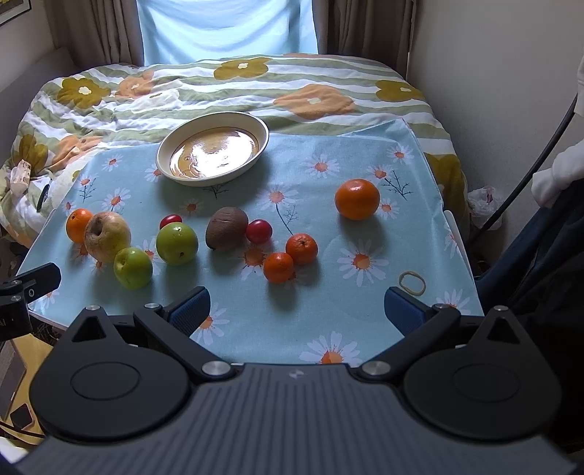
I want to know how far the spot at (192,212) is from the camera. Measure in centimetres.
around 38.5cm
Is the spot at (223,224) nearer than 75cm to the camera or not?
yes
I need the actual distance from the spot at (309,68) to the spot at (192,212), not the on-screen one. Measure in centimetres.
around 102.4cm
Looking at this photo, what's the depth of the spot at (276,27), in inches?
around 53.0in
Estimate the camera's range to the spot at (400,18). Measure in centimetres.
around 109.5cm
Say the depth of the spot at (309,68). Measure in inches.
around 43.4in
